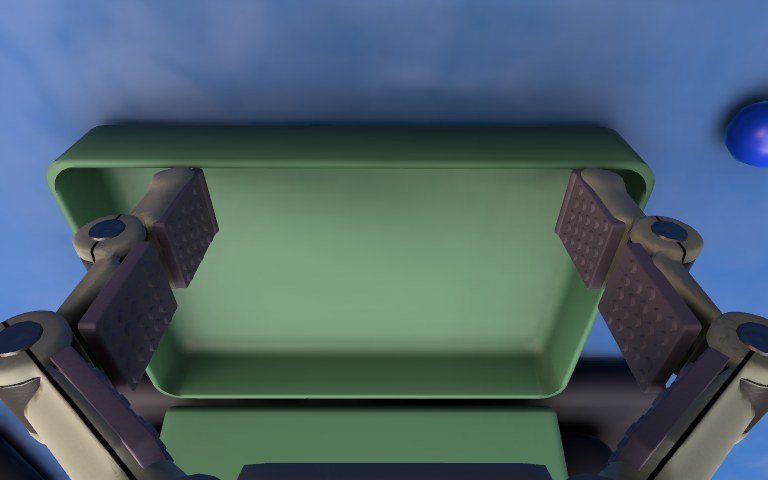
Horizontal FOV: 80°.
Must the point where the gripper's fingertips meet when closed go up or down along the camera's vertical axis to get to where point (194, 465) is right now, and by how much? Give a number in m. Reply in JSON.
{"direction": "down", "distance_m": 0.108}

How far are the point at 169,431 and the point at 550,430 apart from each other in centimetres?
16.8

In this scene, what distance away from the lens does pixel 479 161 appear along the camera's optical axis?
0.130 metres

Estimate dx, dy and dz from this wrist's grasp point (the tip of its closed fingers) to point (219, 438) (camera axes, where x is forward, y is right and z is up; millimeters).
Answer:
(60, -73, -99)

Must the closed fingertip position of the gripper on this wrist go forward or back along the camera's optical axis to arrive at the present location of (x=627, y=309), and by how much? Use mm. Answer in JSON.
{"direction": "back", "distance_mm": 35}

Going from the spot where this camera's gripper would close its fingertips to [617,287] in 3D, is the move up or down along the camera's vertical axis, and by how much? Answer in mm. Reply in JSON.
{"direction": "down", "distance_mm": 24}

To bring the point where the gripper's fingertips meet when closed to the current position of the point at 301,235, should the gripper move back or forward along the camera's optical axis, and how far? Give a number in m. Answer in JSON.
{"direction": "forward", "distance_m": 0.038}

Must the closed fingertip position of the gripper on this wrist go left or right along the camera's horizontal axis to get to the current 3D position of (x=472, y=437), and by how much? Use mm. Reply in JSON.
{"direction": "right", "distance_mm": 38}

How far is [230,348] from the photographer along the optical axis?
219 millimetres

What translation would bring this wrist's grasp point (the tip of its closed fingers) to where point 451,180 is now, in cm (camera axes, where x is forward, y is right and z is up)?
(2.3, 2.3, 0.8)

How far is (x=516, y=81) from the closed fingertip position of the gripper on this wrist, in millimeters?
55

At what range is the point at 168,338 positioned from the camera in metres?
0.206

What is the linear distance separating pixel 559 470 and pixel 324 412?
10.4 cm

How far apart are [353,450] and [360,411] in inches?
0.64

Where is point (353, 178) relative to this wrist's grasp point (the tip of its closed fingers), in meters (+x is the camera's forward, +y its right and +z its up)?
(0.022, -0.012, 0.009)

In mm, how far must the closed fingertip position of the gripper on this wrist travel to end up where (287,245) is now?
59

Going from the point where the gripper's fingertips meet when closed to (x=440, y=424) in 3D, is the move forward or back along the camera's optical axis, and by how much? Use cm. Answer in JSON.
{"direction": "forward", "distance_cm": 6.3}

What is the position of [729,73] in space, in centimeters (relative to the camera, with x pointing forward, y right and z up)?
(14.2, 10.7, 5.2)

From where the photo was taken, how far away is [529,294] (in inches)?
7.80

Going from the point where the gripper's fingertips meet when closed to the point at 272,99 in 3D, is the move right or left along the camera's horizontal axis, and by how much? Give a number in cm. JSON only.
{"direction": "left", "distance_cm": 3.7}
